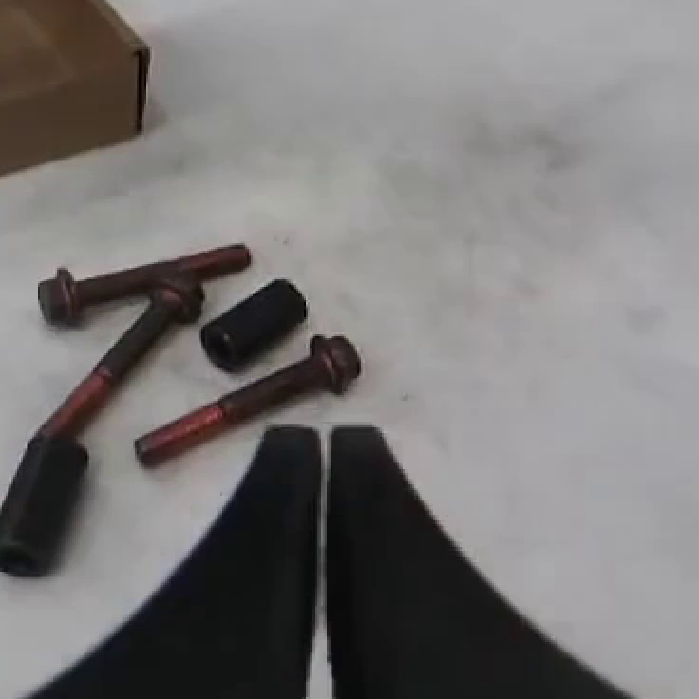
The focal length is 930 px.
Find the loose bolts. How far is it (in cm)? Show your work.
Location: (245, 397)
Edge pixels: (135, 442), (356, 355)
Span in pixels = sqrt((356 - 135)**2 + (442 - 355)**2) = 238 px
Real span ~ 7.3 cm
Depth = focal length * real span / span in pixels = 930 * 7.3 / 238 = 28.5 cm
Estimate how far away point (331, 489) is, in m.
0.10
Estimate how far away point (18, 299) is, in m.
0.31
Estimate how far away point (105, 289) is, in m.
0.31
